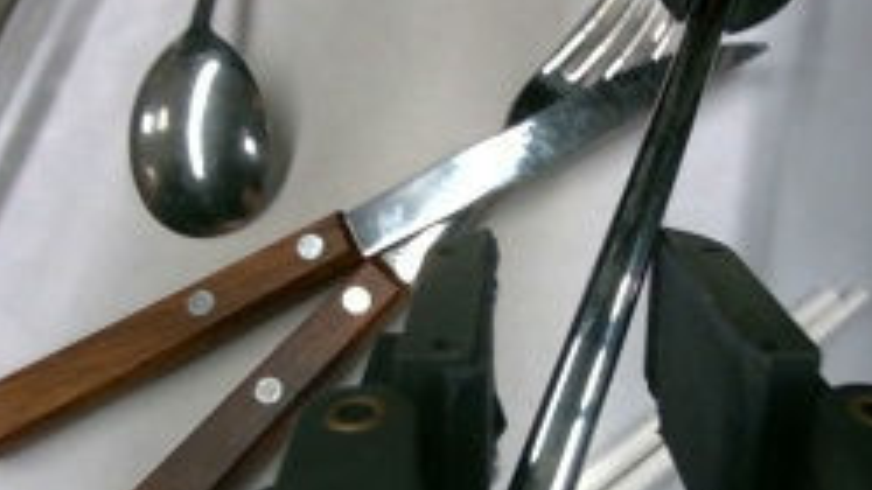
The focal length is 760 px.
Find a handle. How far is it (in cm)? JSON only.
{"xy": [204, 316], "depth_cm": 16.9}
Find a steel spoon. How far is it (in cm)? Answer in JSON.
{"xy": [204, 148], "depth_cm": 18.7}
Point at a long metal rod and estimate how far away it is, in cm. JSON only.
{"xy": [544, 481], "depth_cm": 7.9}
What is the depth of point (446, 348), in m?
0.076
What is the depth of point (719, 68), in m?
0.184
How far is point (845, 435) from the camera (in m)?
0.066
